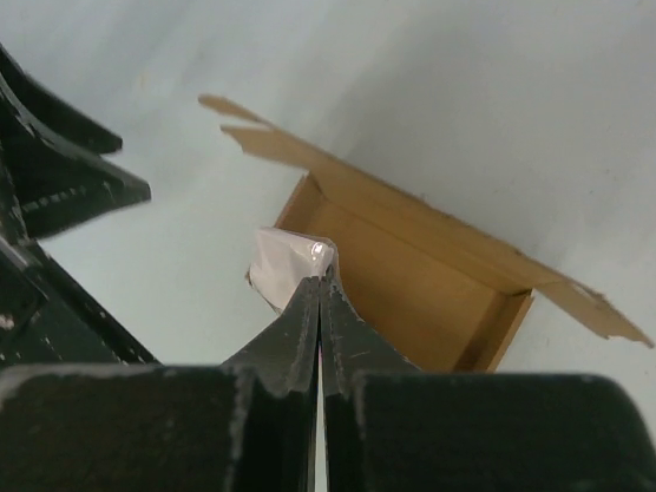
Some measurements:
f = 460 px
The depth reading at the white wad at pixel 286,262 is 6.8 inches.
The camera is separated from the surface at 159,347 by 15.9 inches.
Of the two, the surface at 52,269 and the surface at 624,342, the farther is the surface at 52,269.
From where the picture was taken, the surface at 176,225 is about 16.5 inches away.
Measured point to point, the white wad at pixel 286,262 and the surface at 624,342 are 11.3 inches apart.
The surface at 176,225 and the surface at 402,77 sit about 9.5 inches from each other.
